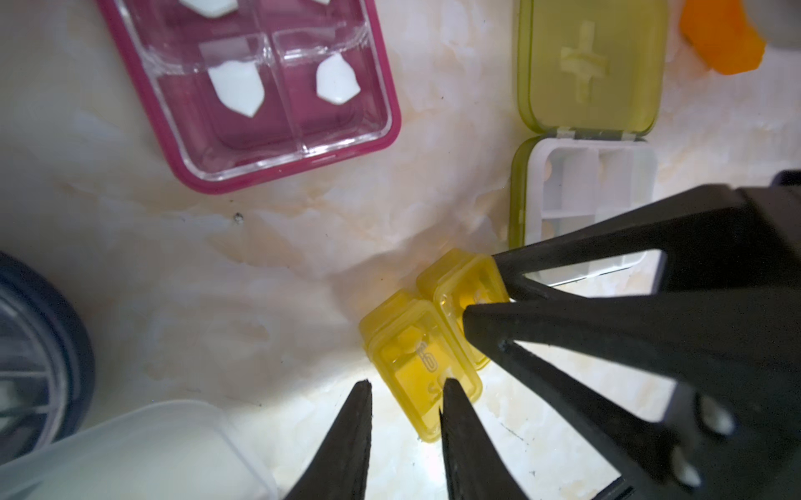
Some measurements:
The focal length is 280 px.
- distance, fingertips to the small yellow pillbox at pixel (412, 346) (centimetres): 1.7
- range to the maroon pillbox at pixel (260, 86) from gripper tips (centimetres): 10.3
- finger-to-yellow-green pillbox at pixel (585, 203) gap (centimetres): 12.3
